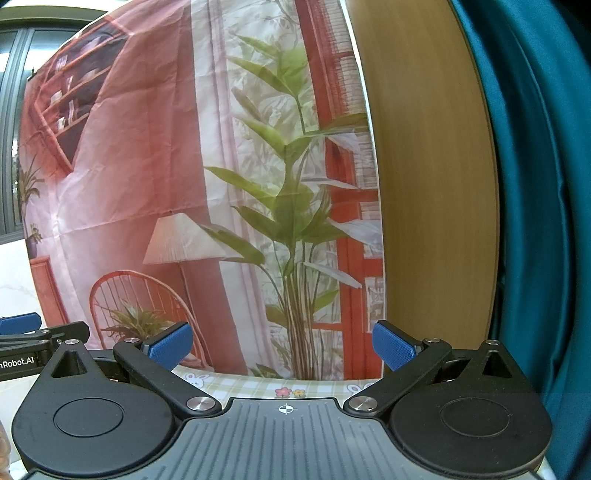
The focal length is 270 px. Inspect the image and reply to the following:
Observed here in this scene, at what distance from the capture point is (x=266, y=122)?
560 mm

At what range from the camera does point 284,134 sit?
562mm

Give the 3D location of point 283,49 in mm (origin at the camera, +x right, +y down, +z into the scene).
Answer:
(4, -492, 510)

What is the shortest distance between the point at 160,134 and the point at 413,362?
0.70m

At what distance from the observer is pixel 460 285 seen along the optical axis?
571 mm

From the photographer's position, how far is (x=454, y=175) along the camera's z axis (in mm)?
525

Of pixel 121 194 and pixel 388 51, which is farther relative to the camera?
pixel 121 194

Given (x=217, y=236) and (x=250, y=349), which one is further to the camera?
(x=250, y=349)

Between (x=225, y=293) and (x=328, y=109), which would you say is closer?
(x=328, y=109)

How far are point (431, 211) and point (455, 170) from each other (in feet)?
0.38

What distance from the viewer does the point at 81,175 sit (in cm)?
64.1

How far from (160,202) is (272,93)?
0.37 meters

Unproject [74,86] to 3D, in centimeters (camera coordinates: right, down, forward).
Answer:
(-66.8, -55.9, 57.0)

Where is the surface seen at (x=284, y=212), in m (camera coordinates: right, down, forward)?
(0.005, -0.104, 0.606)

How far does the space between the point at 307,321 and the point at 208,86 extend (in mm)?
624

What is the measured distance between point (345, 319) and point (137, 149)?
0.68 metres

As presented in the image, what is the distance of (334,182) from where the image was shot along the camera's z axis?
22.58 inches

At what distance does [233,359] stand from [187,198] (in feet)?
1.53

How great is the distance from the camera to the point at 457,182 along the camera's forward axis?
1.726 feet

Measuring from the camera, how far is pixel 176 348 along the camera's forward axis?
0.352ft

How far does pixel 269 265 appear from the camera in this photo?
646mm
